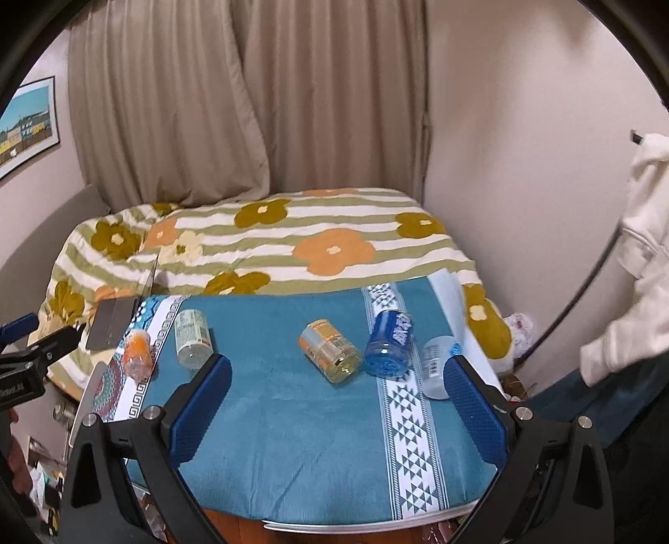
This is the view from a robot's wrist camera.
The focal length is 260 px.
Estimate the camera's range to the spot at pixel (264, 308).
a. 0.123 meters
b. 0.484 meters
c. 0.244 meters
b.
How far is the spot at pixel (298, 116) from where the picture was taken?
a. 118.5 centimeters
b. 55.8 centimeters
a.
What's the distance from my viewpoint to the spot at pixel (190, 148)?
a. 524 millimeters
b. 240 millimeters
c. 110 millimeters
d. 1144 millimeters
d.
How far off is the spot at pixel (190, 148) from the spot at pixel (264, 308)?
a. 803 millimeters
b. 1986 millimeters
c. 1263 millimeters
c.
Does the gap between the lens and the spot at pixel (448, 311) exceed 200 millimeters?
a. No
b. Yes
b.
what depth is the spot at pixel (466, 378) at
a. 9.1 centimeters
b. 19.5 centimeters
a.
